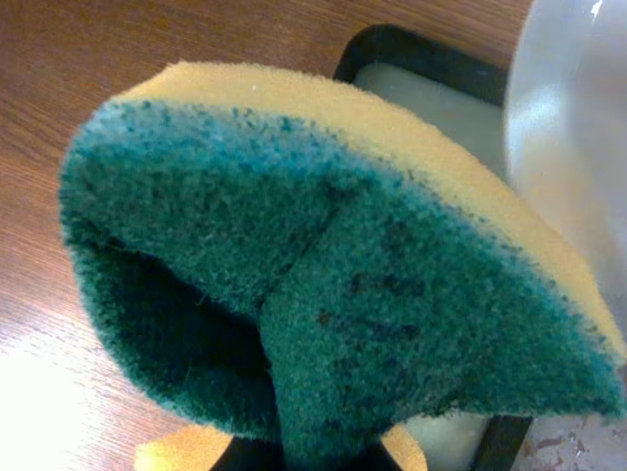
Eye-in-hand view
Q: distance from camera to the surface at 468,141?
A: Somewhere near 29.0 cm.
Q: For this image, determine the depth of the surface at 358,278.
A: Approximately 5.8 cm.
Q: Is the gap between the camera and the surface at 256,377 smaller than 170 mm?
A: Yes.
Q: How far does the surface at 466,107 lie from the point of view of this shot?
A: Around 29.1 cm.
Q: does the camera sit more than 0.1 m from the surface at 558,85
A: Yes.
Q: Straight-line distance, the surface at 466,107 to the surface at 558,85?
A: About 11.7 cm, straight-line.
